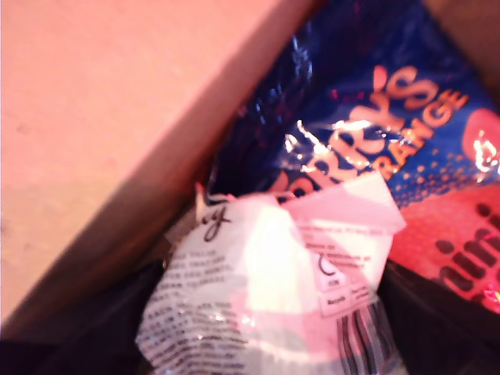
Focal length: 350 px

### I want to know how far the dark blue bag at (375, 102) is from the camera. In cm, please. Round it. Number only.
12

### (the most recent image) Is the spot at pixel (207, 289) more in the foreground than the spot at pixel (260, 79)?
Yes

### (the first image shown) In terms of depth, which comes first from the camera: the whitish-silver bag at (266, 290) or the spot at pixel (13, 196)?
whitish-silver bag at (266, 290)

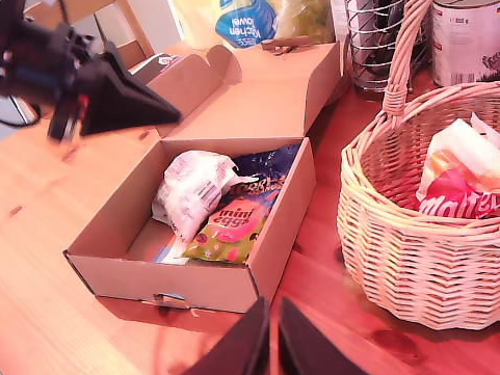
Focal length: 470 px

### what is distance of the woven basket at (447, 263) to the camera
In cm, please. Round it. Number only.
30

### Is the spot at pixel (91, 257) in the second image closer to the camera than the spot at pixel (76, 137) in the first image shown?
No

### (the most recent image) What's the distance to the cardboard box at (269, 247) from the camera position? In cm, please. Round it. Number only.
42

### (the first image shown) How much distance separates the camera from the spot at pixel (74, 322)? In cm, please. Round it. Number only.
9

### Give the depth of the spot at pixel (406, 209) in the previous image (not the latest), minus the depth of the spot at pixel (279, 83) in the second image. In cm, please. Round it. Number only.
-55

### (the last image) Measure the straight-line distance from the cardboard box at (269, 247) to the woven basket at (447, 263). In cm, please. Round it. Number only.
16

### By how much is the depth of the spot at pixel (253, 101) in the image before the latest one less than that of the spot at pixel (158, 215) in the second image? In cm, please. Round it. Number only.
43

